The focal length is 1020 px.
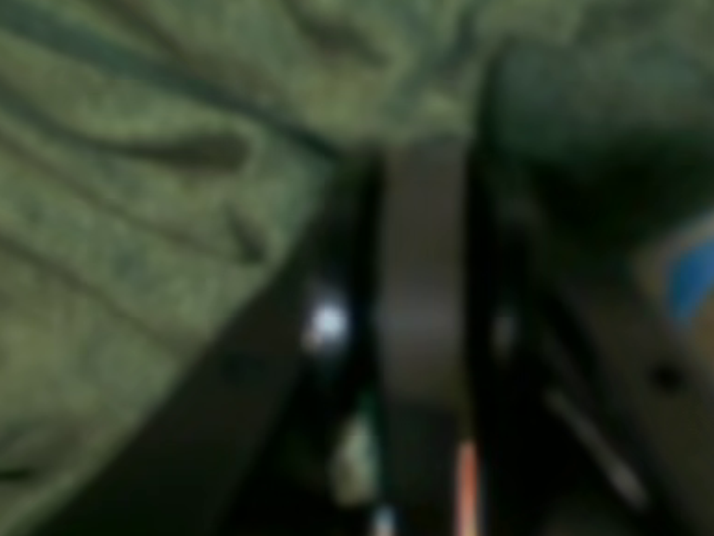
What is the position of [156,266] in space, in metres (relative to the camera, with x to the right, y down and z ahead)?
(-0.034, 0.000, 0.179)

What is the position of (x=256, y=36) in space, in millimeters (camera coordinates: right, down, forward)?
(-16, -38, 169)

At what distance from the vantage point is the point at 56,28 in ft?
0.648

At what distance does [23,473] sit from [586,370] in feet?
0.524

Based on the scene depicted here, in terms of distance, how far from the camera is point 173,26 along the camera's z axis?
18.0 centimetres

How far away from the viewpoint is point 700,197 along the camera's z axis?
0.132 metres

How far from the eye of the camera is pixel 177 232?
175 millimetres

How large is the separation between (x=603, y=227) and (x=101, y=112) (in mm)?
94

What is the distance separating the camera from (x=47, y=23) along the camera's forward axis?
19.9 cm

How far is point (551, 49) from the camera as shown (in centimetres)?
14.0

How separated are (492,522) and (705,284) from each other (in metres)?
0.052

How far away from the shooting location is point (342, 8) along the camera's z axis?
157 mm

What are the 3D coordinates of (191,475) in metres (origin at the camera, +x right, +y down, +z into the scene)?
(-0.012, 0.015, 0.074)

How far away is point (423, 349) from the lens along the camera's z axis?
3.52 inches

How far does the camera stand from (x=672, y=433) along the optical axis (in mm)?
73
